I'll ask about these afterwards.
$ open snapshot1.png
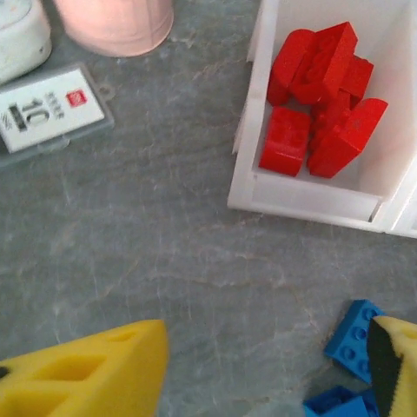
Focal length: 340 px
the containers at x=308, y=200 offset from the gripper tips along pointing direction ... 147 mm.
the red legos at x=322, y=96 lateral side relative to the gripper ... Right.
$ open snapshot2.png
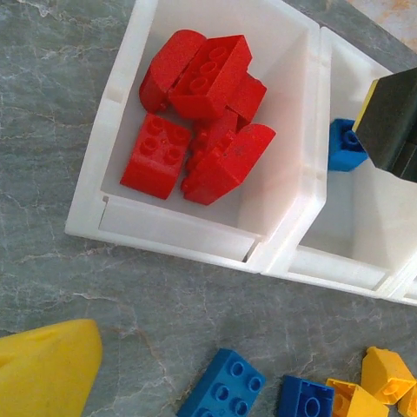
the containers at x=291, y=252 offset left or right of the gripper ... 17 mm right.
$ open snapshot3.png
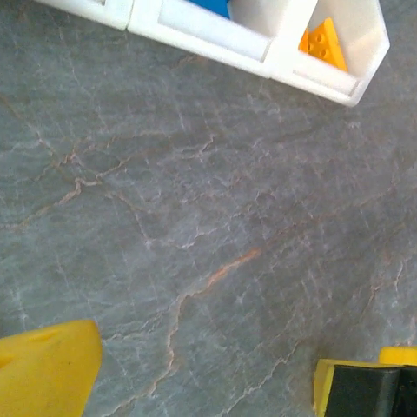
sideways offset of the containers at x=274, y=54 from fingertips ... 6 mm right.
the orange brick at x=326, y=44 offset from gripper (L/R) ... 62 mm right.
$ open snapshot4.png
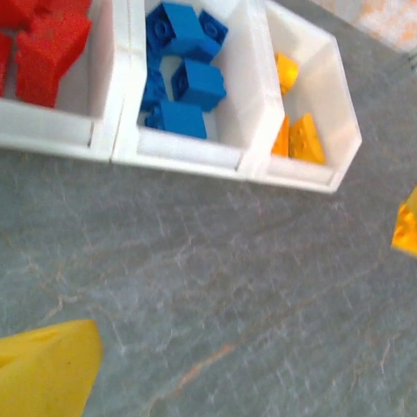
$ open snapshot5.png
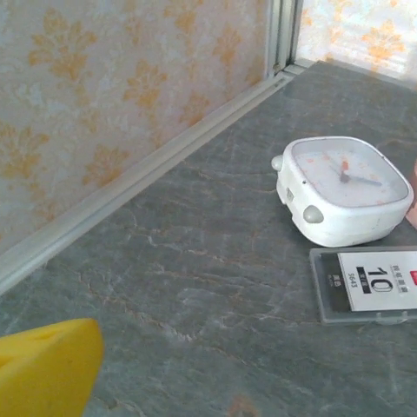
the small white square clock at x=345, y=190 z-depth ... 257 mm.
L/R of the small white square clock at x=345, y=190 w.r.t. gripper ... Right.
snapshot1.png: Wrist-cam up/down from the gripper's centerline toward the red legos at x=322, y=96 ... Up.
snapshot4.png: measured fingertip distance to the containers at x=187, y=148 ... 206 mm.
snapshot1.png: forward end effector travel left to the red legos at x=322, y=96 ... 201 mm.
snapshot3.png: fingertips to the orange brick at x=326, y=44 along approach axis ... 324 mm.
